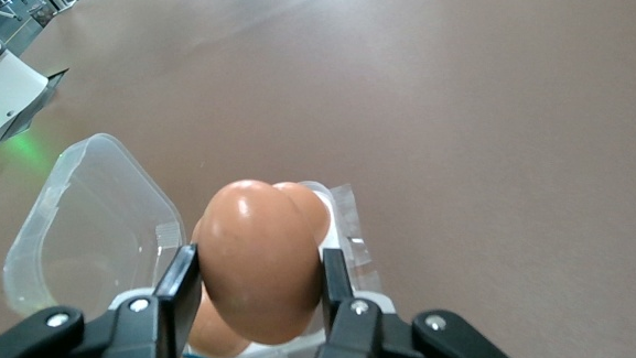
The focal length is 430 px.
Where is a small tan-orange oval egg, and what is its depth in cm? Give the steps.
Position in the image: (312, 207)
Opposite edges: (289, 182), (327, 233)
Apparent span = √((327 − 289)² + (233 − 182)²) = 64 px
Physical span ≈ 3.7 cm
Depth = focal length × physical span ÷ apparent span = 430 × 3.7 ÷ 64 = 24.9 cm
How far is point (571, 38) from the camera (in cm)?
32.0
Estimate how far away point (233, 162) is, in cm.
38.0
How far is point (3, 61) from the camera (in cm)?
68.1
